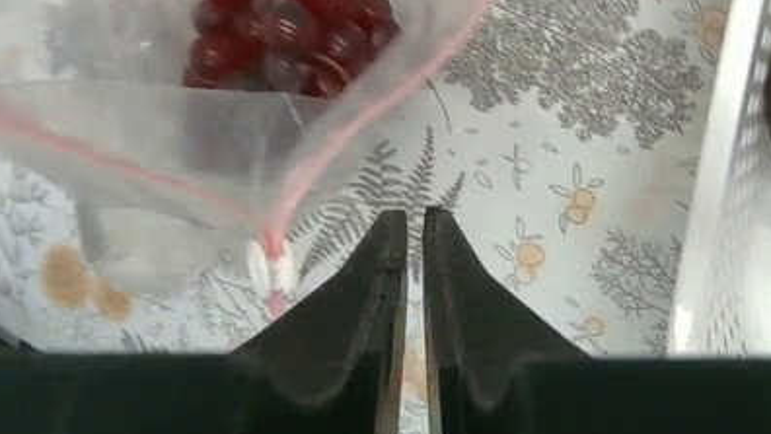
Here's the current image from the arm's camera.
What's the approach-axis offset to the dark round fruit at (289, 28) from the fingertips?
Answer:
123 mm more.
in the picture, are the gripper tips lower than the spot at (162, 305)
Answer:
No.
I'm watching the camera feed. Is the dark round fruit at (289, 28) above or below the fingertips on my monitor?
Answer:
The dark round fruit at (289, 28) appears above the fingertips in the camera image.
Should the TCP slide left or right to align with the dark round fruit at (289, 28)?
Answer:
It's left for the dark round fruit at (289, 28).
